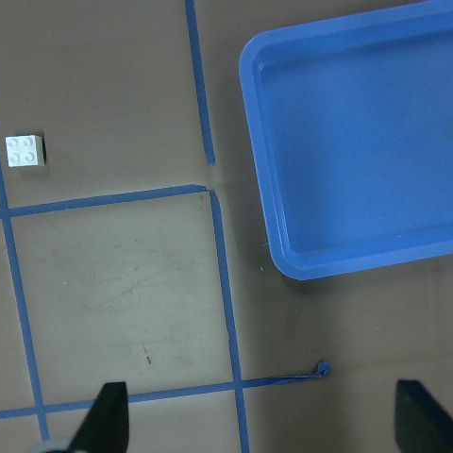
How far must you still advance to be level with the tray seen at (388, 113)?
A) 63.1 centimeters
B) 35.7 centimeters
B

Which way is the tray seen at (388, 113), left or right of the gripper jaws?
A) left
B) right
B

